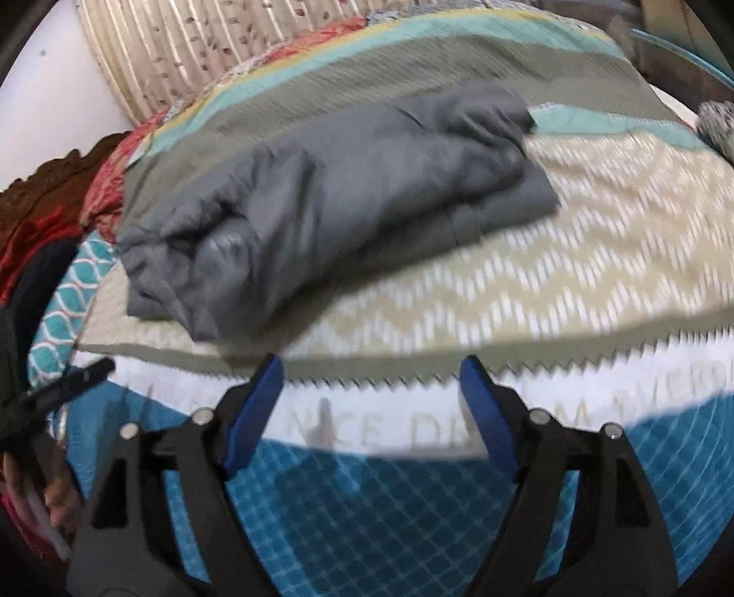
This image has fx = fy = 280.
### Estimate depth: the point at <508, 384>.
The range from the camera to the point at <508, 384> is 127 mm.

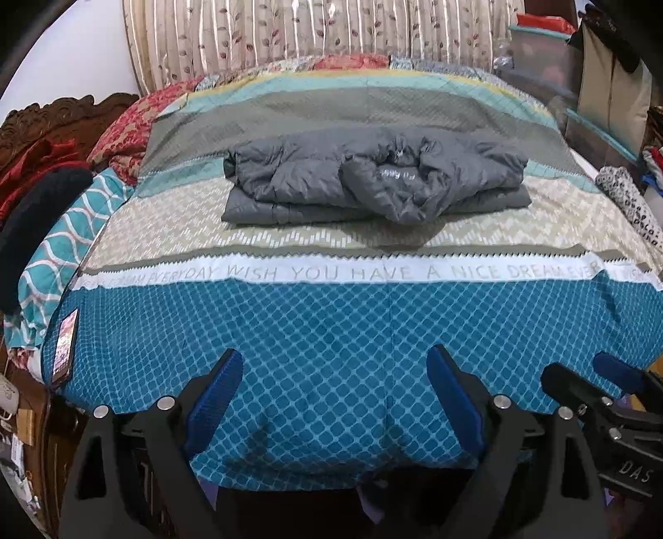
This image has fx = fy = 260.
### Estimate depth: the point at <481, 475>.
The range from the camera to the point at <481, 475> is 42 mm.

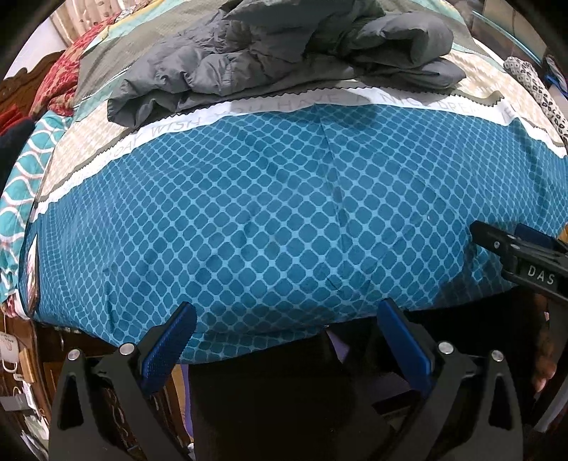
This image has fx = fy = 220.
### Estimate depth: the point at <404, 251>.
The range from the camera to the point at <404, 251> is 165 mm.

